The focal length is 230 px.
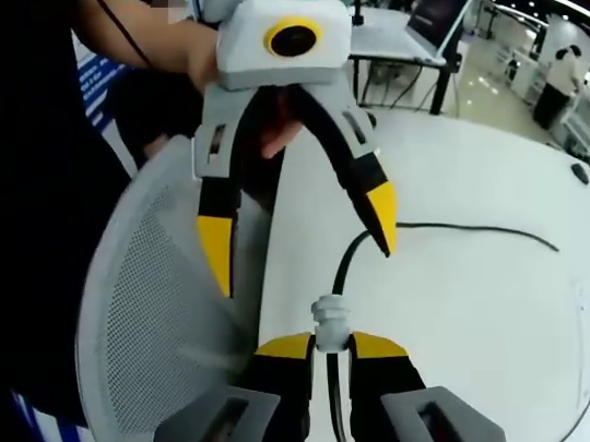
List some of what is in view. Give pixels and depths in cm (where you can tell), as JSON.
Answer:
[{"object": "cable", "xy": [455, 227]}, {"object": "gland", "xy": [331, 317], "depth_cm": 11.3}]

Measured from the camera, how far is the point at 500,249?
0.834ft

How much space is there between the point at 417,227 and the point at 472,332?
17.2 centimetres

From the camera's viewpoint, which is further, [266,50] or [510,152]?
[510,152]

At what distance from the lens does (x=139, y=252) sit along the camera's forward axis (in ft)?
0.673

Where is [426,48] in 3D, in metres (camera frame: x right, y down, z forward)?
(0.279, -0.393, 0.345)

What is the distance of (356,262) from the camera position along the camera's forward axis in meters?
0.284

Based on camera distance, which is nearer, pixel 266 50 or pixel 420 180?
pixel 266 50

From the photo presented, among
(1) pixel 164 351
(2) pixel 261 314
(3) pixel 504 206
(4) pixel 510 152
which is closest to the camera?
(1) pixel 164 351

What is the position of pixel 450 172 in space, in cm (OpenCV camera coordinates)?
(28.0, -8.9, 34.4)

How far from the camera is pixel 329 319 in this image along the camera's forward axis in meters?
0.113

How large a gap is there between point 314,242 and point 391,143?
0.830 feet

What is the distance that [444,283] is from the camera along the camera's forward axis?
24.9 cm

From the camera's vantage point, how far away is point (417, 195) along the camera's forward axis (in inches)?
12.86

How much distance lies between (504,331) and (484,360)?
5.4 cm

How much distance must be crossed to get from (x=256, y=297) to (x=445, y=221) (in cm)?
30.2

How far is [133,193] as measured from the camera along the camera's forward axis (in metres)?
0.201

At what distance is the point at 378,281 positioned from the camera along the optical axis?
0.267 meters
